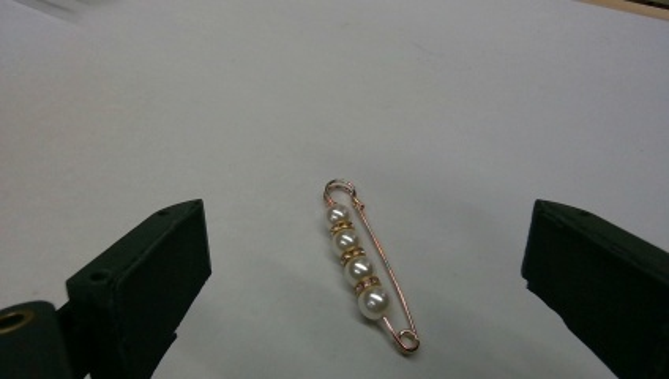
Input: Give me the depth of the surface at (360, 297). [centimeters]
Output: From the lens, the surface at (360, 297) is about 12.4 centimeters away.
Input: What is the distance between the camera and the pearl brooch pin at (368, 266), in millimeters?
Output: Along the camera's viewing axis, the pearl brooch pin at (368, 266) is 130 millimeters out.
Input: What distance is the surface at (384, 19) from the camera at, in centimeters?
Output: From where the picture was taken, the surface at (384, 19) is about 26.6 centimeters away.
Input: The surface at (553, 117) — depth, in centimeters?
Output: Along the camera's viewing axis, the surface at (553, 117) is 20.0 centimeters out.
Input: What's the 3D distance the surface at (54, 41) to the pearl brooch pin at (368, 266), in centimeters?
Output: The real-world distance between the surface at (54, 41) and the pearl brooch pin at (368, 266) is approximately 25.8 centimeters.
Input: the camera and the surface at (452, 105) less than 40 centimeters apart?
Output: Yes
